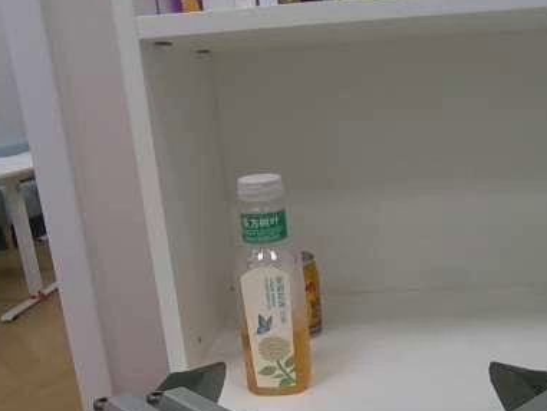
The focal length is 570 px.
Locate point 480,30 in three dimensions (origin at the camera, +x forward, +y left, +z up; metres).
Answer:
(0.614, -0.229, 0.192)

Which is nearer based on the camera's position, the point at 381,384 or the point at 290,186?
the point at 381,384

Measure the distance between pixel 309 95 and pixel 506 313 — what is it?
14.21 inches

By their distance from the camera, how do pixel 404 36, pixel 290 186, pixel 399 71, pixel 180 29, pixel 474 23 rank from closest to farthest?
pixel 180 29 < pixel 474 23 < pixel 404 36 < pixel 399 71 < pixel 290 186

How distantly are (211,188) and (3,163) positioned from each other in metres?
2.997

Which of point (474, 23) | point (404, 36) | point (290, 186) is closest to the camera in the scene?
point (474, 23)

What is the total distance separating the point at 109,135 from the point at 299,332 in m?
0.407

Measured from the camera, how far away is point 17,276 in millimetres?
3547

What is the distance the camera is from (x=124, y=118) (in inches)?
29.96

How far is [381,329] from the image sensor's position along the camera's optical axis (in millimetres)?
639

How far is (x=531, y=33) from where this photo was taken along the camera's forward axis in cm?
66.3

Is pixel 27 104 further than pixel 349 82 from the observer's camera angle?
Yes

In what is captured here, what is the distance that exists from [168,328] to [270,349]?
106mm

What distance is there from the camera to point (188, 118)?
24.45 inches

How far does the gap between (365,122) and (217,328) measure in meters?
0.313

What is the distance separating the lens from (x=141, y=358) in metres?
0.840

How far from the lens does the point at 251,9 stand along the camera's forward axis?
0.477 m

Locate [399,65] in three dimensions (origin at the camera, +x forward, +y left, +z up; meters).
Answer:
(0.693, -0.157, 0.171)

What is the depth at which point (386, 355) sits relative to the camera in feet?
1.899

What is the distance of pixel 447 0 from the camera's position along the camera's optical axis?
45.0 centimetres

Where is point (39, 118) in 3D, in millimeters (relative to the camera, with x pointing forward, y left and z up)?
(778, 303, 112)

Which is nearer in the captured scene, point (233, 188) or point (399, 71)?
point (399, 71)

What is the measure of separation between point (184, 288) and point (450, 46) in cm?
42.3
